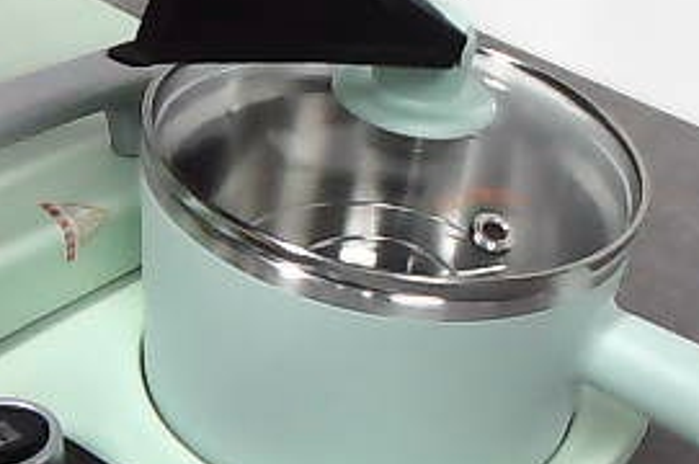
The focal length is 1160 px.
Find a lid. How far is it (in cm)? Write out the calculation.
Location: (555, 230)
Opposite edges: (162, 204), (641, 171)
Size in the image = √((641 - 162)² + (204 - 171)²) = 480 px
Actual size ≈ 15.6 cm
Distance from the camera = focal length · actual size / size in the image = 1160 · 15.6 / 480 = 37.7 cm
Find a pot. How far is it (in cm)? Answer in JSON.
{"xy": [383, 313], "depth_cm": 32.0}
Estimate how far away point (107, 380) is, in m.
0.39
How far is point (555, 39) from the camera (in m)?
0.83
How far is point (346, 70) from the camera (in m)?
0.36
